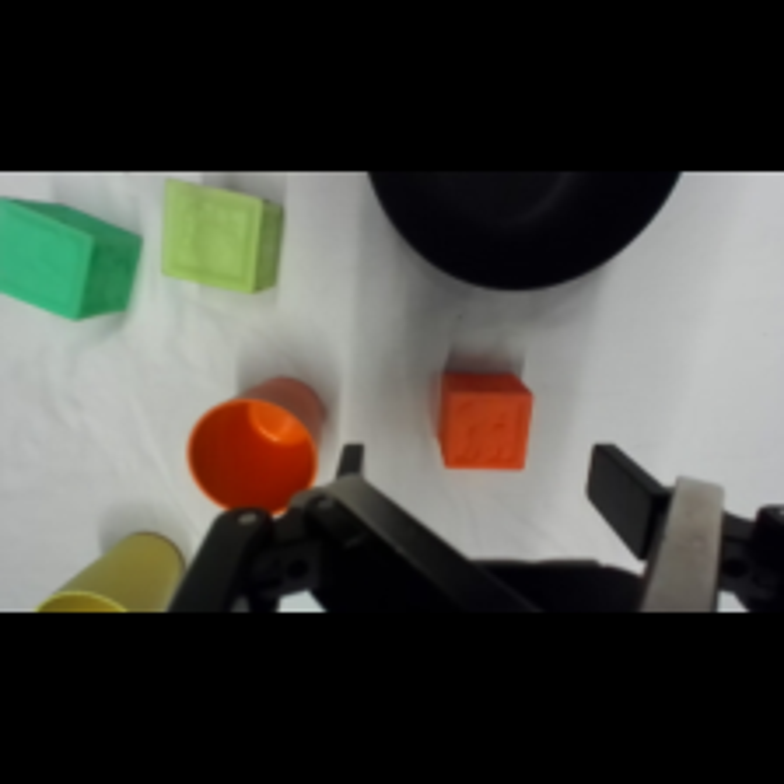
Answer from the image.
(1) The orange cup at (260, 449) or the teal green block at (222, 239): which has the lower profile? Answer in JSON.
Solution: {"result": "teal green block"}
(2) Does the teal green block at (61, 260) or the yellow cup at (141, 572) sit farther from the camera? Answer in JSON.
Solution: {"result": "yellow cup"}
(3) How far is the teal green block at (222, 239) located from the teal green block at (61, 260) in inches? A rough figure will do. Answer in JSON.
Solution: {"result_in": 4}
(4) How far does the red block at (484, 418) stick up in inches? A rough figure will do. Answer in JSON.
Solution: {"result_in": 2}
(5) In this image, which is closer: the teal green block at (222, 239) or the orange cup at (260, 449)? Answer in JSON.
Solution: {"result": "teal green block"}
